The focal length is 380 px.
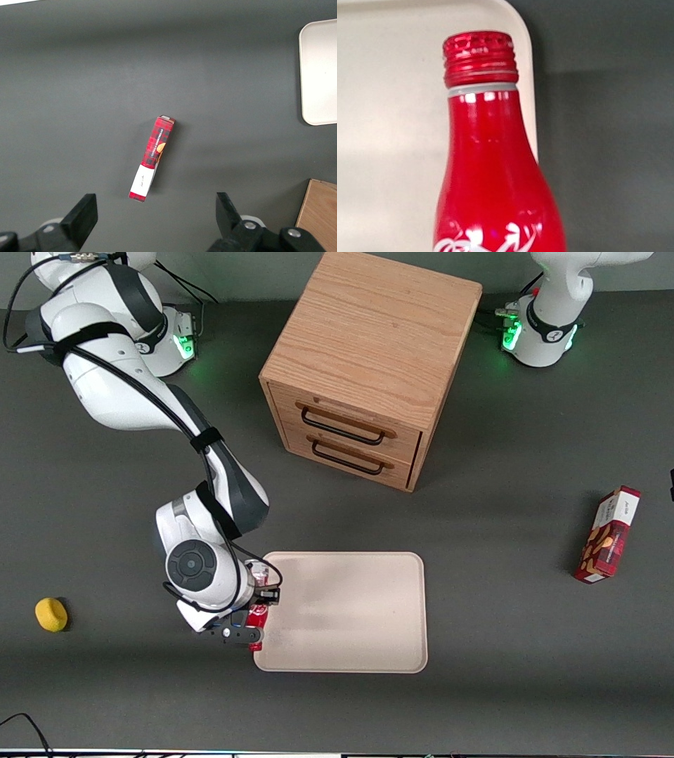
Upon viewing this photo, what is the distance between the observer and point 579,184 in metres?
0.218

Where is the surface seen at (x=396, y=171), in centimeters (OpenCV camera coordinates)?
(-6.5, 2.7, 22.6)

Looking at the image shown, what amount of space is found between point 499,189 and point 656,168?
0.414ft

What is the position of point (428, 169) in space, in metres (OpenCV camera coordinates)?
(-0.045, 0.026, 0.224)

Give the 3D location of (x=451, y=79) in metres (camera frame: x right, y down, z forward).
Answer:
(-0.019, -0.016, 0.135)

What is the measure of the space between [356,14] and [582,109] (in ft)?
0.466

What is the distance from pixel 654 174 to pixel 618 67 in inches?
2.58

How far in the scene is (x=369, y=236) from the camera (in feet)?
0.746

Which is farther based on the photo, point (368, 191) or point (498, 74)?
point (368, 191)

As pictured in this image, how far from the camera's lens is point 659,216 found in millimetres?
214

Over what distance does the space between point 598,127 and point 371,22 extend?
145 mm

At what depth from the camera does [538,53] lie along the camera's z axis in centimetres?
21.9

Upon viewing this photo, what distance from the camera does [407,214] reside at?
0.225 m

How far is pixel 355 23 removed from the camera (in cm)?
22.7

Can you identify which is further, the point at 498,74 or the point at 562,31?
the point at 562,31

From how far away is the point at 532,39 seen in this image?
219 mm

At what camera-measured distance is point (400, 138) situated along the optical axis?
22.5 centimetres

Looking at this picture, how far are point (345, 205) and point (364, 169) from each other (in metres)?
0.026

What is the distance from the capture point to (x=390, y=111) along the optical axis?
0.741 feet

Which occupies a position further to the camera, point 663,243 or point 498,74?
point 663,243

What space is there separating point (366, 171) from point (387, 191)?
0.058 feet
